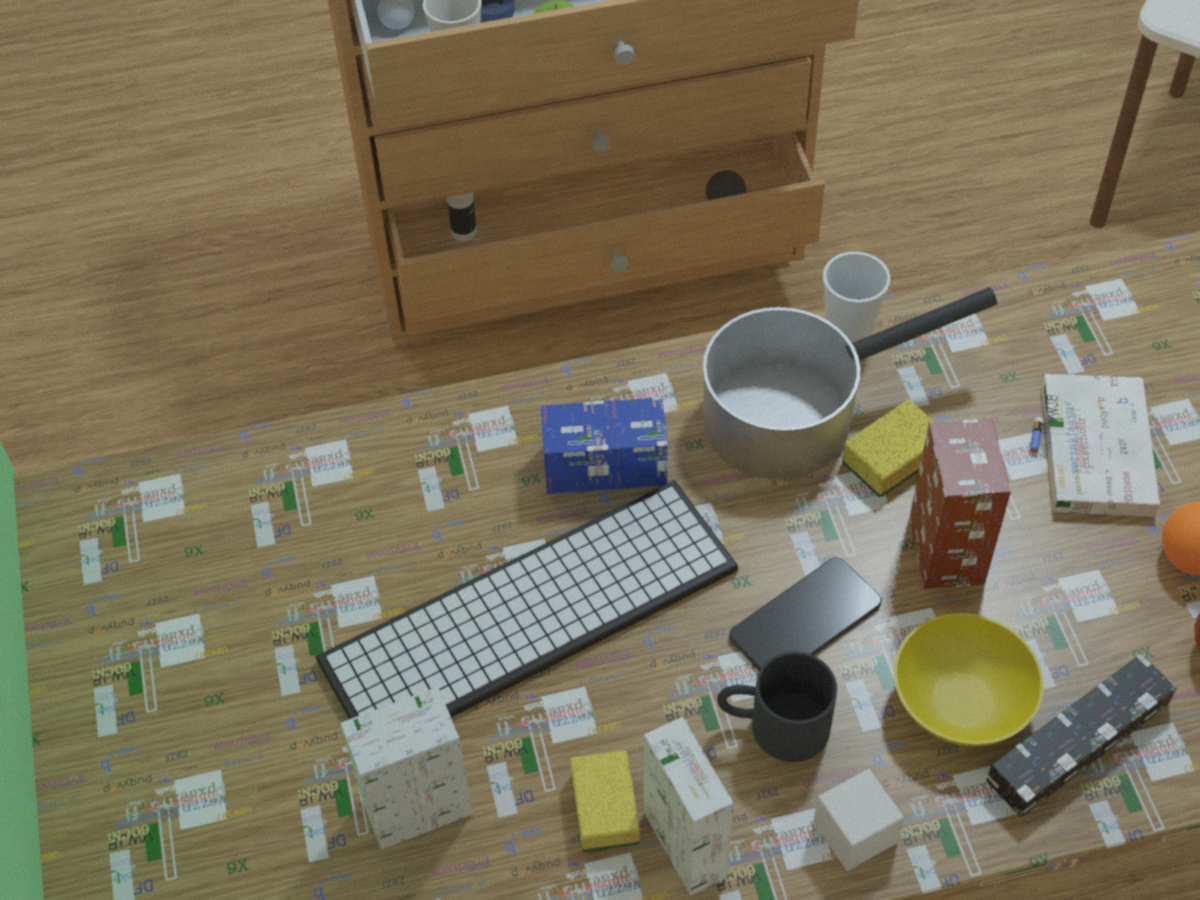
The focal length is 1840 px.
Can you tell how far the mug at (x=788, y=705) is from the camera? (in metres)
about 1.86 m
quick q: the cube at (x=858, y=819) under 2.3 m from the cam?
yes
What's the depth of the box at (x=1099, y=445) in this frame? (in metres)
about 2.02 m
